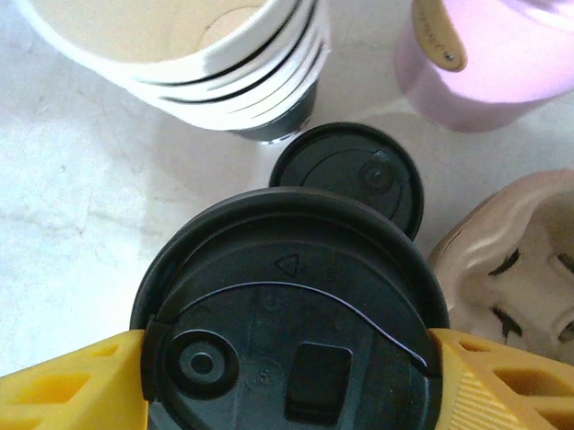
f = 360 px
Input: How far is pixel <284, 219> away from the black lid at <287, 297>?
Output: distance from pixel <284, 219> to the black lid at <287, 297> is roughly 0.8 in
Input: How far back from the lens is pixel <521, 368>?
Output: The depth of pixel <521, 368> is 2.8 in.
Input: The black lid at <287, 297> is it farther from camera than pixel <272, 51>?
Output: no
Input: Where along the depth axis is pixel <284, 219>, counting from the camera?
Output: The distance between the lens and pixel <284, 219> is 3.6 in.
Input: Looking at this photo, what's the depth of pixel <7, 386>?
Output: The camera depth at pixel <7, 386> is 2.6 in.
